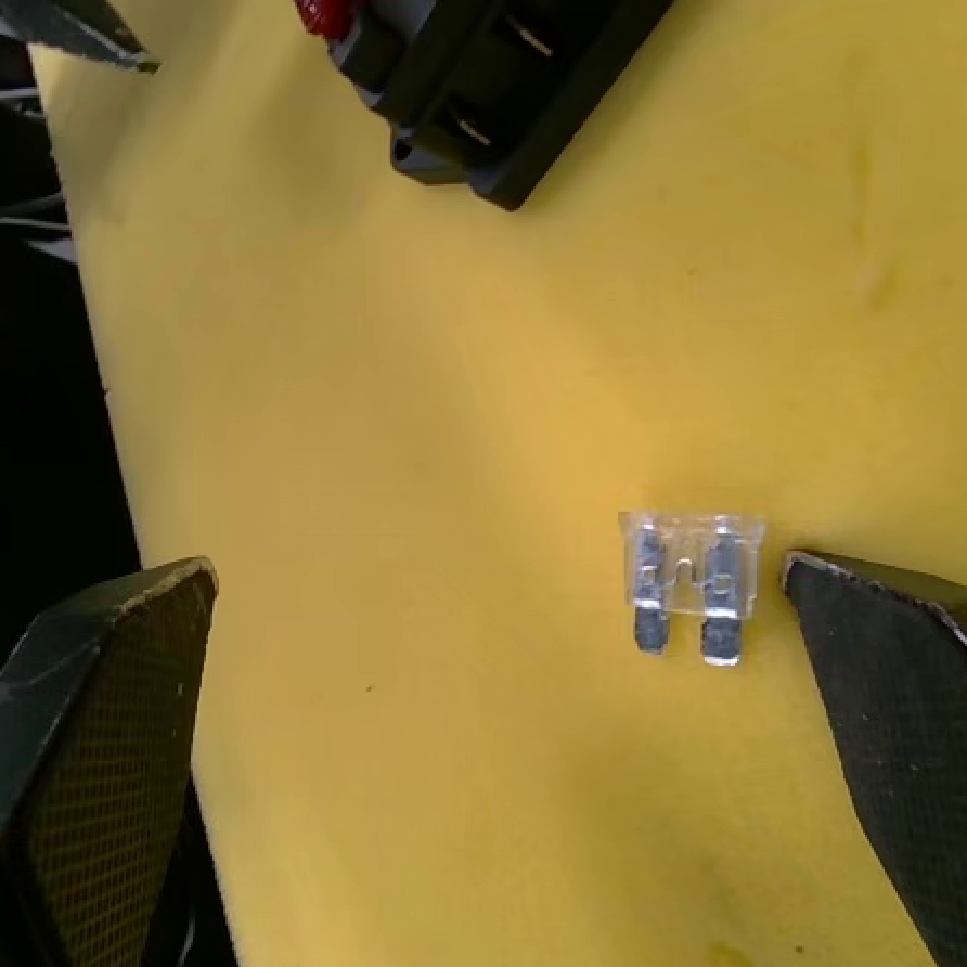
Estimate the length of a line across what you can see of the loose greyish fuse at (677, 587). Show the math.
Real size ≈ 1.6 cm
Edge pixels: (626, 586), (756, 591)
Size in pixels = sqrt((756 - 626)^2 + (591 - 586)^2) = 130 px
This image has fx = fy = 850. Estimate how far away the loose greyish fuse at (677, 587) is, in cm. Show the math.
Depth = focal length * real size / size in pixels = 850 * 1.6 / 130 = 10.5 cm
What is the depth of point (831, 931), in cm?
9.1
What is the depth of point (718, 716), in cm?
10.4
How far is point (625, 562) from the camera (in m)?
0.113
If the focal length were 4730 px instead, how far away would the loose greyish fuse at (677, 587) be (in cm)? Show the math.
Depth = focal length * real size / size in pixels = 4730 * 1.6 / 130 = 58.2 cm
